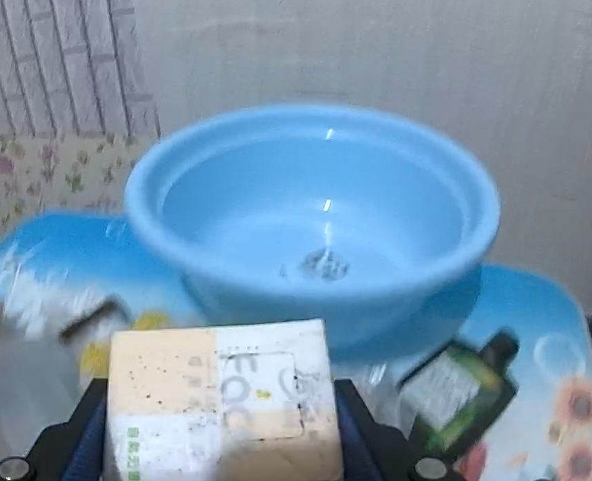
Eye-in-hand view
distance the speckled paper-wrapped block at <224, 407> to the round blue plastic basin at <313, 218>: 11 inches
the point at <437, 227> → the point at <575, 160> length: 24 inches
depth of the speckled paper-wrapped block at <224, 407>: 4 inches
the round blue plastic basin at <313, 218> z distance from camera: 15 inches
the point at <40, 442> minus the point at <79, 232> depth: -12 inches
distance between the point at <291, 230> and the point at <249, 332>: 10 inches
